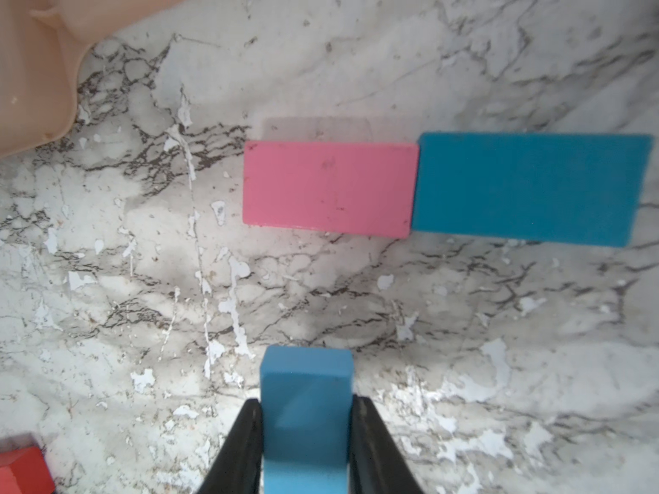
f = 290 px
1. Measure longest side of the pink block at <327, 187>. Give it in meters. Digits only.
0.059
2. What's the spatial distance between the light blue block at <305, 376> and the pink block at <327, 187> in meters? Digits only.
0.058
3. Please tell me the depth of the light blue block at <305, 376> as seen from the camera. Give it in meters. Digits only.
0.088
